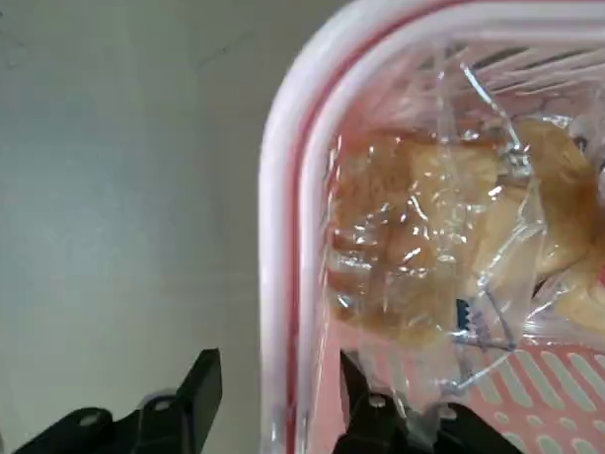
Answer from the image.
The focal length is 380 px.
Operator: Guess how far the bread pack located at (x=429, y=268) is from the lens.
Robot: 22.6 cm
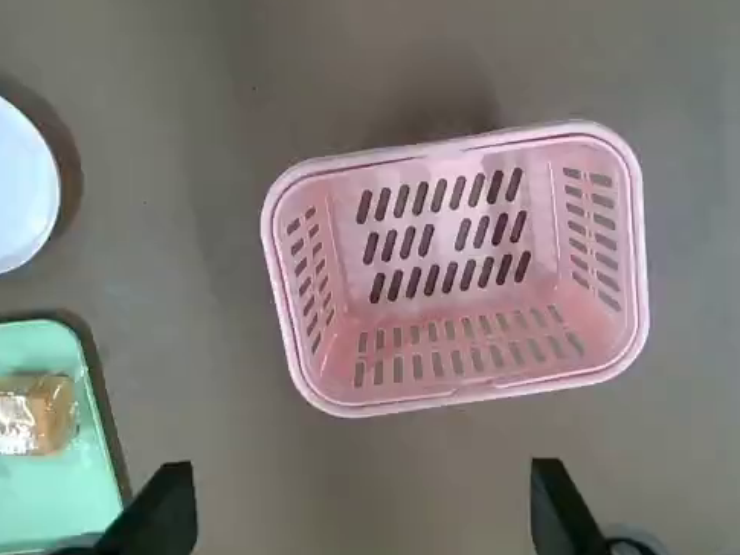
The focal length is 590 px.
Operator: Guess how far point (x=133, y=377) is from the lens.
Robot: 63.8 cm
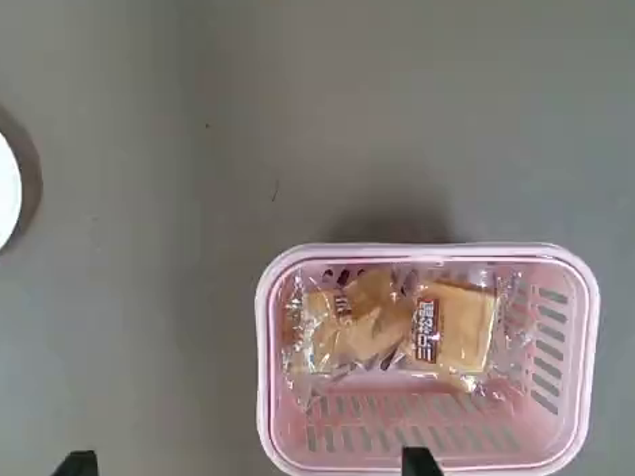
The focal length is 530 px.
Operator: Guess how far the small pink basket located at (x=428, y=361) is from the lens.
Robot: 47.1 cm
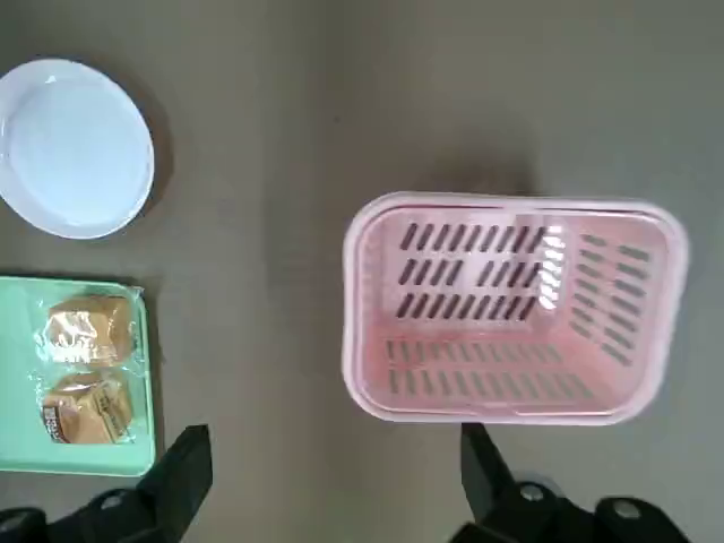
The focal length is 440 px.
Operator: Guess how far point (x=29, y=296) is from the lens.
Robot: 52.8 cm
